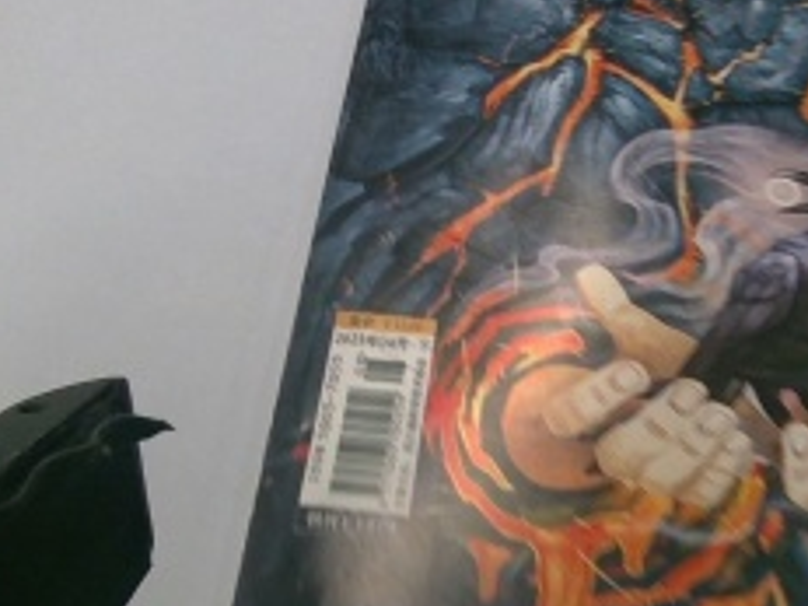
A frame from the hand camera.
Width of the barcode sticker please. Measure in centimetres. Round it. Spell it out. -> two centimetres
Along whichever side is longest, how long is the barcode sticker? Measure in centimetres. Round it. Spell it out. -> four centimetres
